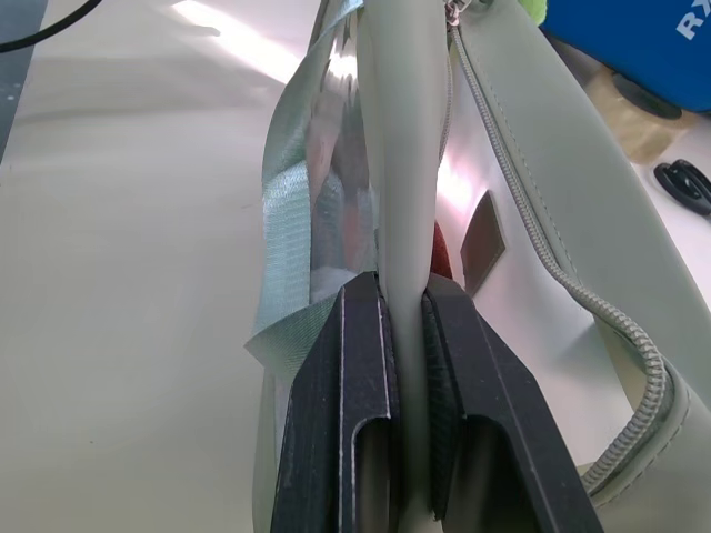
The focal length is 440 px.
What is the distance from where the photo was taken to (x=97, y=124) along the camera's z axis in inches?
11.20

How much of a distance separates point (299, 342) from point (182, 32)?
35.9cm

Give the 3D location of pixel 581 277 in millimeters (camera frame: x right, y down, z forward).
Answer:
(53, 3, 100)

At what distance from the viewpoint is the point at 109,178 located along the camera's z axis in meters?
0.263

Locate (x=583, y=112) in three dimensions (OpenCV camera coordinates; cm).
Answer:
(6.5, -4.2, 12.3)

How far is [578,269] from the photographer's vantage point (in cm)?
10.1

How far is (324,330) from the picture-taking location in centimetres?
7.0

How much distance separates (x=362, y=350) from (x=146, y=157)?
0.264 m

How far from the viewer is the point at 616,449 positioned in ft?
0.232

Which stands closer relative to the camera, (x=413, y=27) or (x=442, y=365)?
(x=442, y=365)

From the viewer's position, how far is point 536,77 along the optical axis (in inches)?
5.21

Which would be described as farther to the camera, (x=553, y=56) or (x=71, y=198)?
(x=71, y=198)

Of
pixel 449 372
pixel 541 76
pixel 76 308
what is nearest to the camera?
pixel 449 372

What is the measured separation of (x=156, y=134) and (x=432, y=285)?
27.3cm

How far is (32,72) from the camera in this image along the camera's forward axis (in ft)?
0.968

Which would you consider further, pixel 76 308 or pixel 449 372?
pixel 76 308

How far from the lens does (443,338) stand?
0.066m

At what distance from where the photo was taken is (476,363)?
0.206 feet

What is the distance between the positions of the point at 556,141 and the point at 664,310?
0.168 feet

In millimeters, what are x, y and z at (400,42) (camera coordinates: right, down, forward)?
(11, -47, 94)

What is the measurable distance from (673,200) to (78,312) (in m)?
0.492

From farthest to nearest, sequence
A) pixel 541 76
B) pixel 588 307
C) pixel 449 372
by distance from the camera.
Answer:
1. pixel 541 76
2. pixel 588 307
3. pixel 449 372
